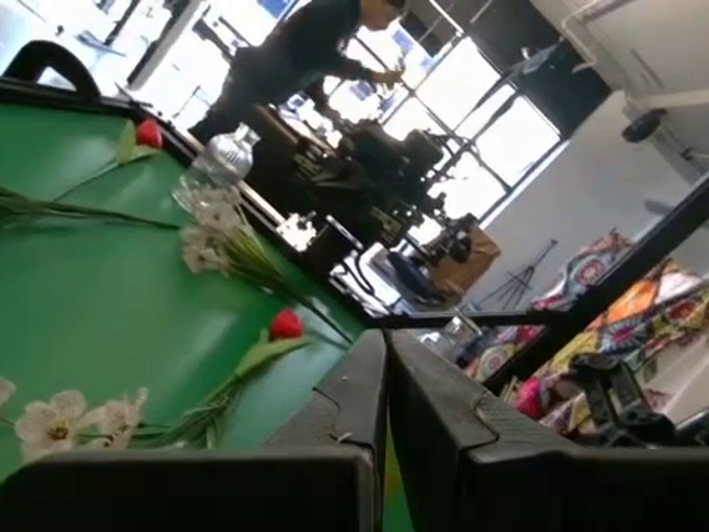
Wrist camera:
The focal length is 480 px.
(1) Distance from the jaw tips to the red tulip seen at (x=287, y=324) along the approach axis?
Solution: 35.6 centimeters
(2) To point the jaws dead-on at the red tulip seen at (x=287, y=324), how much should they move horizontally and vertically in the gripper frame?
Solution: left by 6.7 centimeters; down by 16.9 centimeters
